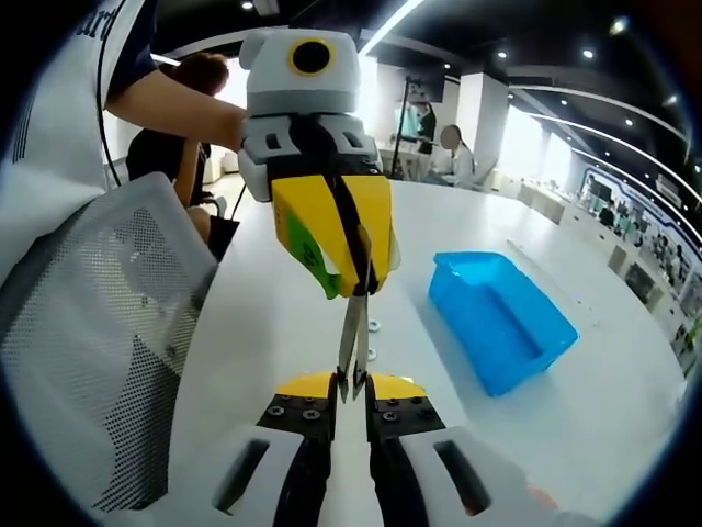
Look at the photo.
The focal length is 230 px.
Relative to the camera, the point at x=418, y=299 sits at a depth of 10.6 inches.
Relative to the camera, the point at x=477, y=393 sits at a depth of 6.5 inches.
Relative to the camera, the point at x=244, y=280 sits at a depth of 10.6 inches.
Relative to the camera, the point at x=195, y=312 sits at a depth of 9.6 inches.
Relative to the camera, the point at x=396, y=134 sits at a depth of 68.1 inches.
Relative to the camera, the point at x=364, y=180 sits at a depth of 3.8 inches.
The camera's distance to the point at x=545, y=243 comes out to 20.0 inches.
